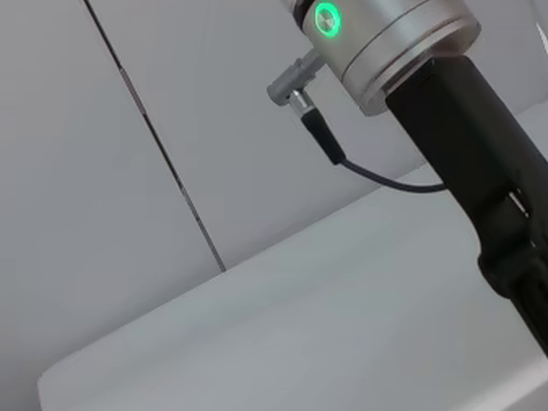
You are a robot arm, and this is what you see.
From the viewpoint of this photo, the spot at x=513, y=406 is 49.7cm away.
